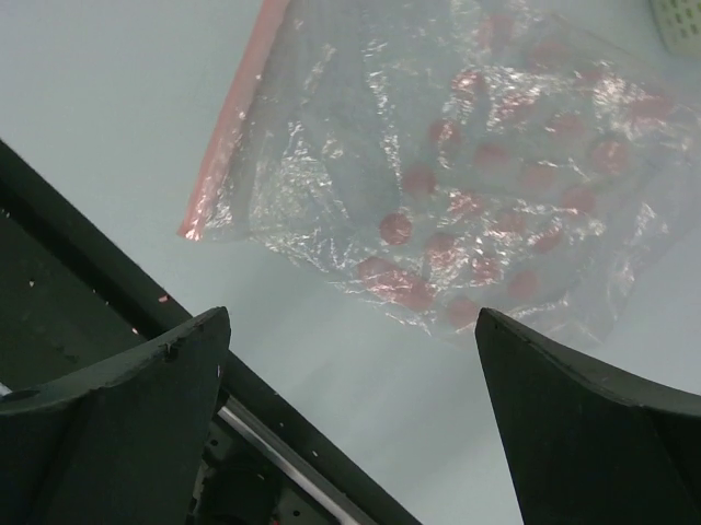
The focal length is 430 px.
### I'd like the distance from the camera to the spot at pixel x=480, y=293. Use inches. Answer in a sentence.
It's about 14.0 inches away.

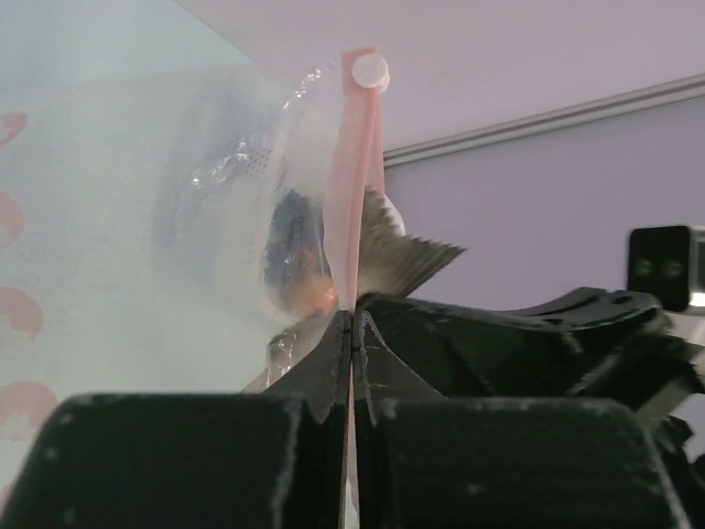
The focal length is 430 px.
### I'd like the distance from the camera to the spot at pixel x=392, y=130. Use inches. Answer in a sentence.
It's about 33.3 inches away.

